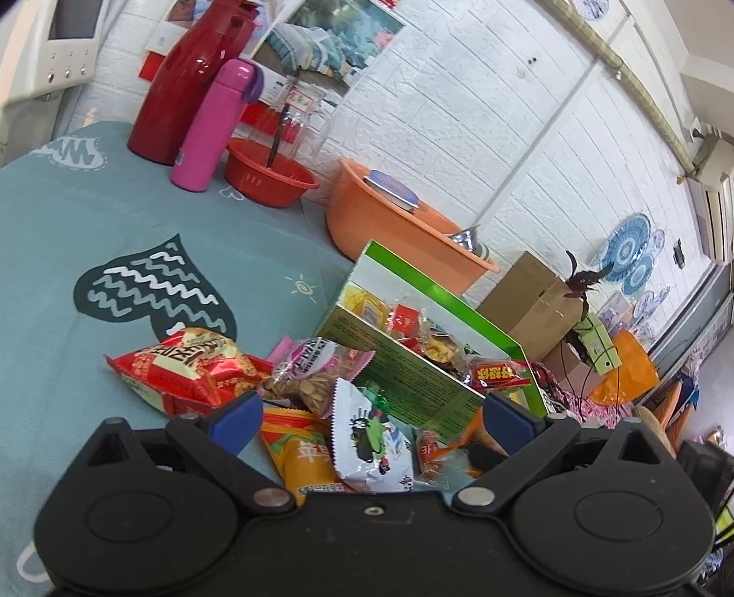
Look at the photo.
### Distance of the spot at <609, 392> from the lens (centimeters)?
107.3 cm

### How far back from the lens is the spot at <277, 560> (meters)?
0.040 m

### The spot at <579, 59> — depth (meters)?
0.585 m

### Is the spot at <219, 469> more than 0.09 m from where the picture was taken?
nope

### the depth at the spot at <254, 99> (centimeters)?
37.2 cm

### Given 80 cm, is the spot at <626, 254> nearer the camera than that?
nope

